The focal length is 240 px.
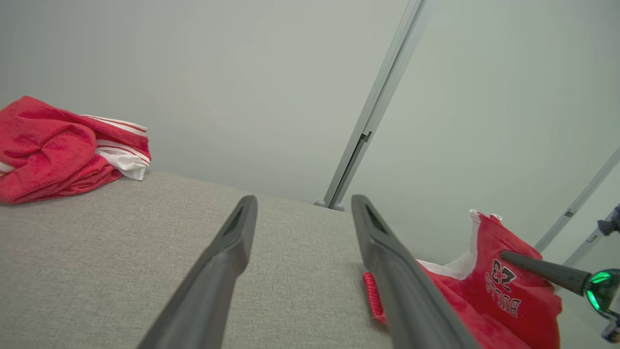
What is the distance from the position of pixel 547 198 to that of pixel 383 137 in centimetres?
77.4

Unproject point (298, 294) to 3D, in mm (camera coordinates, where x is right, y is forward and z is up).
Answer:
(-8, 245, -134)

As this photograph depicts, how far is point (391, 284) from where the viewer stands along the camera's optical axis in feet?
0.215

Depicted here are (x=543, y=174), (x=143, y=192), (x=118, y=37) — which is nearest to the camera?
(x=143, y=192)

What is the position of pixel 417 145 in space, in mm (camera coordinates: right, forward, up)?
(342, 732, 60)

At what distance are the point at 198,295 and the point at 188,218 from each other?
268mm

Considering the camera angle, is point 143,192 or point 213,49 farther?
point 213,49

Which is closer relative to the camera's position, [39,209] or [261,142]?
[39,209]

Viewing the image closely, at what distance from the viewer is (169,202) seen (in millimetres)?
320

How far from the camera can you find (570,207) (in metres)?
0.902

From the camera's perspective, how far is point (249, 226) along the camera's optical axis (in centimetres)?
9.1

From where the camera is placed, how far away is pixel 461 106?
2.286ft

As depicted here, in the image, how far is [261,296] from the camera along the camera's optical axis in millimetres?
230

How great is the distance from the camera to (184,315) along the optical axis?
5.6cm

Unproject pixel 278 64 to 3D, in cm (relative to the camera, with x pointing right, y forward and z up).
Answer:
(-6.8, 58.1, 24.3)

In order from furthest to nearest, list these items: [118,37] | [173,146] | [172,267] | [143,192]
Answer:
[173,146], [118,37], [143,192], [172,267]

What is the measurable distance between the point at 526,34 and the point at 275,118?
2.406 ft

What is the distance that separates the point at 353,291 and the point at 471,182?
2.476ft

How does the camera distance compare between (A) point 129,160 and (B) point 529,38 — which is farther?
(B) point 529,38

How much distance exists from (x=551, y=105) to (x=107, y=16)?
48.83 inches

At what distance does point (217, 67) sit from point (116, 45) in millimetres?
215

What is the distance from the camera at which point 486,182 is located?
2.697 ft

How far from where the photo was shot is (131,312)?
18.0 centimetres
